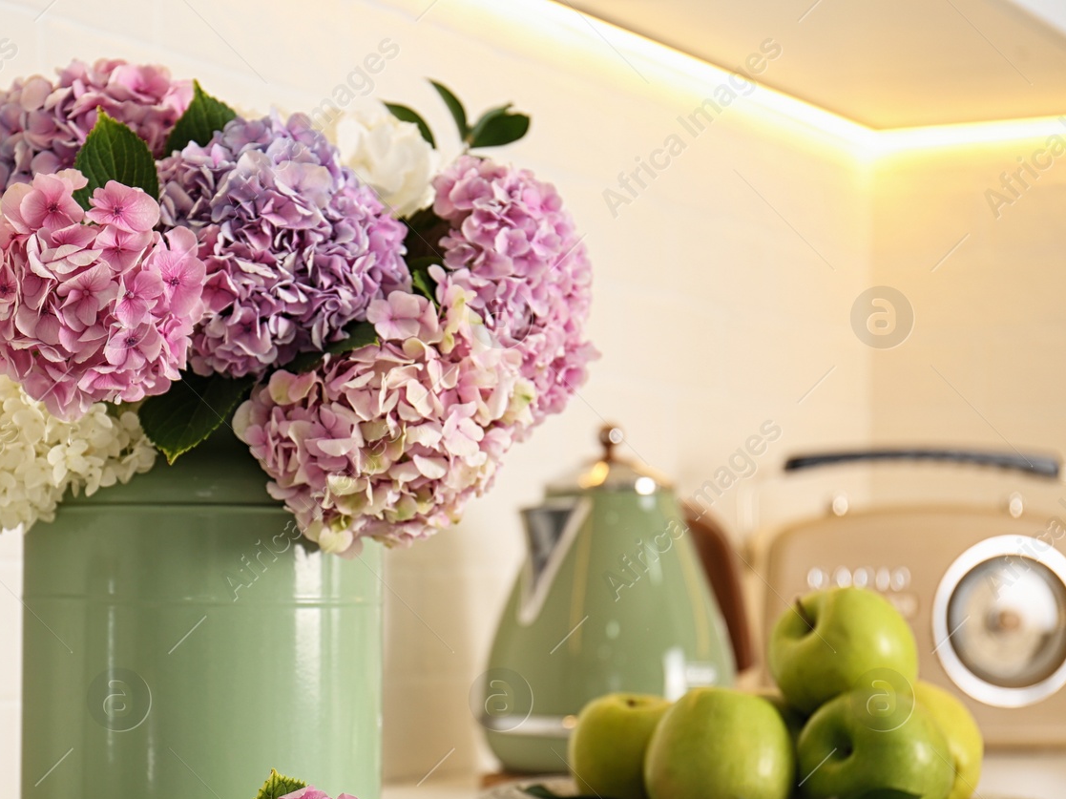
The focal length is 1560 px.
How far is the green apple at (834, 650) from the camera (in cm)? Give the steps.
Edge pixels: (769, 666), (910, 627)
True size ≈ 8.7 cm
Size in pixels = √((910 - 769)² + (666 - 627)²) = 146 px
Distance = focal length × true size / size in pixels = 1560 × 8.7 / 146 = 93.0 cm
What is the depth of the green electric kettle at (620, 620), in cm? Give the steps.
Edge pixels: (600, 428), (731, 682)
True size ≈ 23.7 cm
Size in pixels = √((731 - 600)² + (682 - 428)²) = 286 px
Distance = focal length × true size / size in pixels = 1560 × 23.7 / 286 = 129.3 cm
